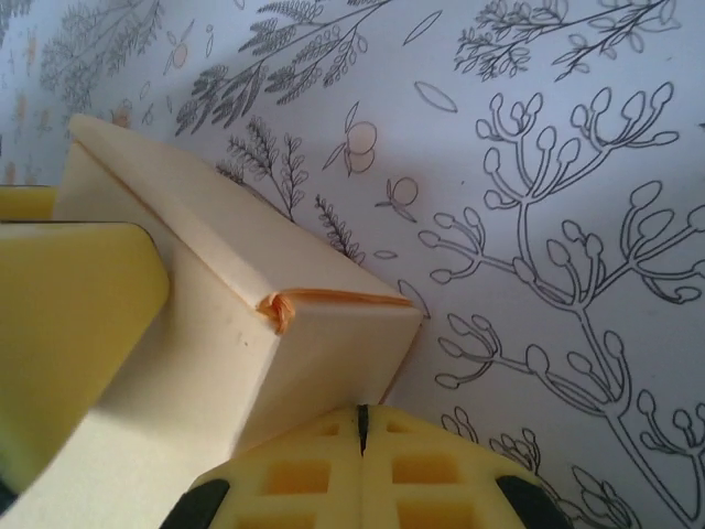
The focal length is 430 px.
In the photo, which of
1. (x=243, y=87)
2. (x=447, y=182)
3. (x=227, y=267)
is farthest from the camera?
(x=243, y=87)

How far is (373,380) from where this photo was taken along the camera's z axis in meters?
0.094

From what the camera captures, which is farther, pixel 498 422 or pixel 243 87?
pixel 243 87

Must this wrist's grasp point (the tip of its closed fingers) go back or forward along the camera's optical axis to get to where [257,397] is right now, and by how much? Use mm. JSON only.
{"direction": "back", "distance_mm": 27}

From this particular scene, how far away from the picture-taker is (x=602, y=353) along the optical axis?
78mm

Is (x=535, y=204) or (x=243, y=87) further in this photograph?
(x=243, y=87)

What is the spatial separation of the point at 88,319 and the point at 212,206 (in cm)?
3.6

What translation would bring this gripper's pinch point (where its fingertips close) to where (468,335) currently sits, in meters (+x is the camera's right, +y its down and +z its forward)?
(0.023, -0.020, -0.001)

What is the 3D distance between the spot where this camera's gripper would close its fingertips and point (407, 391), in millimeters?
14

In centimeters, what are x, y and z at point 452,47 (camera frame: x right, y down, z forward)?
(2.2, -5.0, 9.9)

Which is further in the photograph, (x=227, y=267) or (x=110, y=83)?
(x=110, y=83)

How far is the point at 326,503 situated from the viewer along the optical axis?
57 millimetres

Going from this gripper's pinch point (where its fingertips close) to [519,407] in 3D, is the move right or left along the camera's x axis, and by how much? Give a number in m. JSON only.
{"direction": "right", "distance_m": 0.031}

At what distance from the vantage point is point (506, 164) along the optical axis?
9.0cm

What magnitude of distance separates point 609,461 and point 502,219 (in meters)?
0.049

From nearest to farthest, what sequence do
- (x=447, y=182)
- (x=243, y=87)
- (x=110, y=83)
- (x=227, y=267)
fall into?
(x=227, y=267) → (x=447, y=182) → (x=243, y=87) → (x=110, y=83)

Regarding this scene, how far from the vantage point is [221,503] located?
2.25 inches

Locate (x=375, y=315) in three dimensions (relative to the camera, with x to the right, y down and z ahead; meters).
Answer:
(0.004, 0.009, 0.079)

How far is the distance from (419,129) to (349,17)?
42 millimetres

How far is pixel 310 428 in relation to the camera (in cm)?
8.0

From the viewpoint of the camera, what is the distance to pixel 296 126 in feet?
0.413

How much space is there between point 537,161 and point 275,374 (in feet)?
0.213

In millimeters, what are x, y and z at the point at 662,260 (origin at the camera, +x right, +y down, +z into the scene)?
(53, -1, 73)

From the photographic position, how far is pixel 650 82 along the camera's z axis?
0.249 feet

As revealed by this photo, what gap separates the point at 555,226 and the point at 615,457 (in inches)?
1.69

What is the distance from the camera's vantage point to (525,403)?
0.085 m
